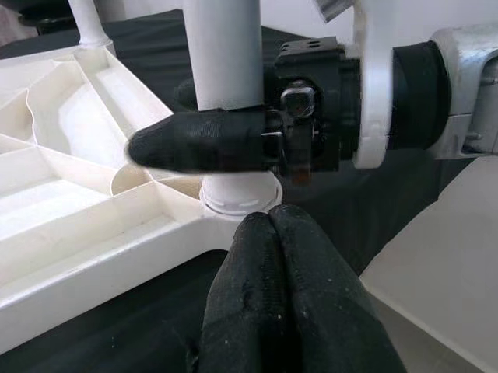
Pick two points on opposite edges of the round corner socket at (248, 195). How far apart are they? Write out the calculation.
True span ≈ 4.3 cm
Opposite edges: (200, 198), (280, 194)
Span in the image = √((280 − 200)² + (198 − 194)²) = 80 px
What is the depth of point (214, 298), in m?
0.066
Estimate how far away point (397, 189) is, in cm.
24.3
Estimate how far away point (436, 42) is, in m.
0.127
